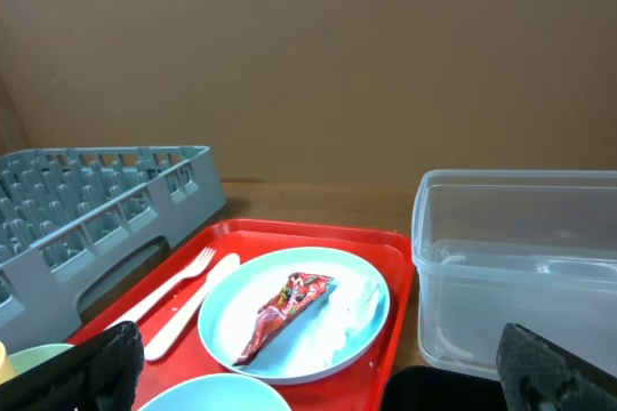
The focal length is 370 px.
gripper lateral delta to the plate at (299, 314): Left 0.021 m
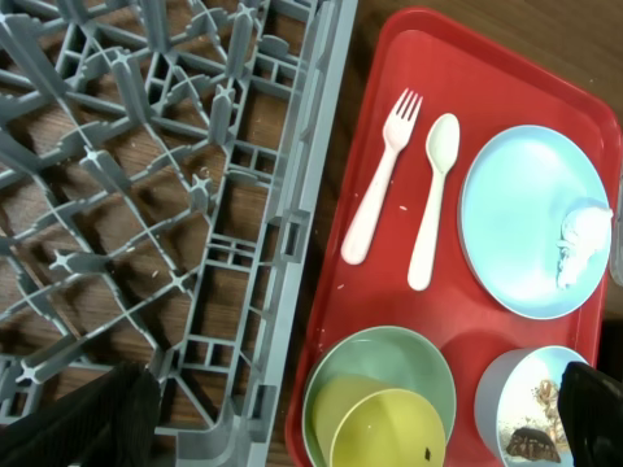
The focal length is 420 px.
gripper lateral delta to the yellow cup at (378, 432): Right 0.015 m
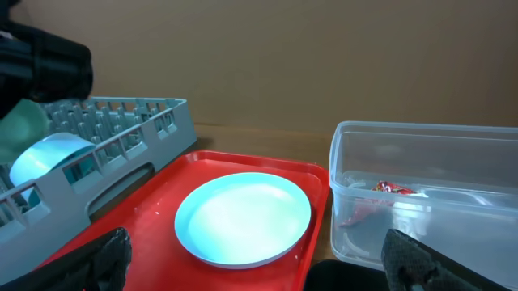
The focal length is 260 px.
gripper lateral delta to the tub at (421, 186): Right 0.249 m
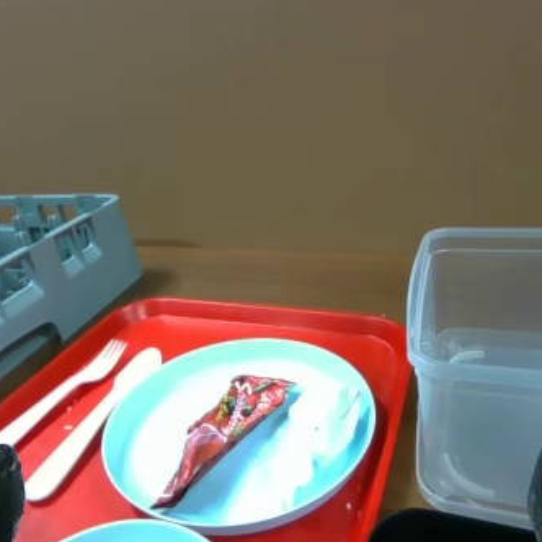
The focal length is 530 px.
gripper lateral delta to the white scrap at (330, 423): Right 0.036 m
